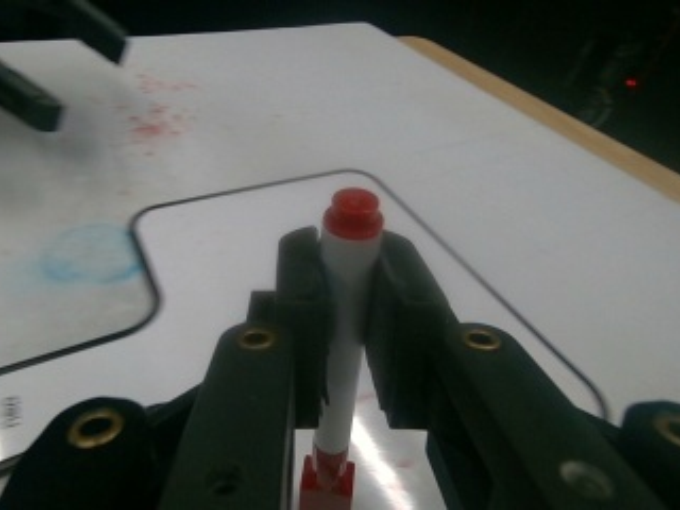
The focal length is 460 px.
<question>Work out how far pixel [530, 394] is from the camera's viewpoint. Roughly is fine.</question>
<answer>The depth of pixel [530, 394] is 6 cm.</answer>
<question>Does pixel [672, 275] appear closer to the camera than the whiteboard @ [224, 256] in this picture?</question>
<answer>No</answer>
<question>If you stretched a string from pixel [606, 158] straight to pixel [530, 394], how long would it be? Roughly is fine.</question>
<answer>Taking depth into account, pixel [606, 158] and pixel [530, 394] are 45 cm apart.</answer>
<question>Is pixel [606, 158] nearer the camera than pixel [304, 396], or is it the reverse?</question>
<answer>Looking at pixel [606, 158] and pixel [304, 396], what sits nearer the lens is pixel [304, 396].</answer>
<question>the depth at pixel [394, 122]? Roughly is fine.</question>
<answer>Pixel [394, 122] has a depth from the camera of 39 cm.</answer>
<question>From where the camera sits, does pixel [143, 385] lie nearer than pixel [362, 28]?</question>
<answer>Yes</answer>
